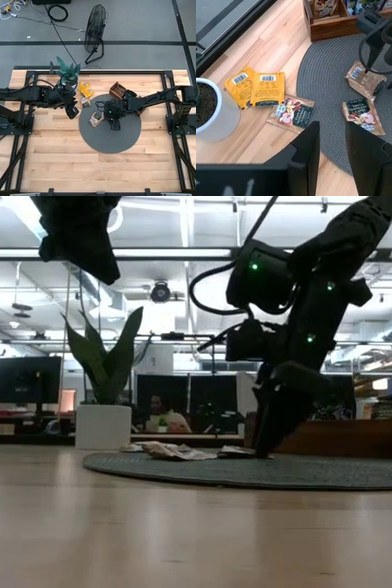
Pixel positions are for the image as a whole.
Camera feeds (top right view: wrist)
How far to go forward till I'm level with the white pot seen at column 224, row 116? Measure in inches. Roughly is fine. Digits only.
6
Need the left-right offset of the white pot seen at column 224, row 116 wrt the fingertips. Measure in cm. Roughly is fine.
left: 16
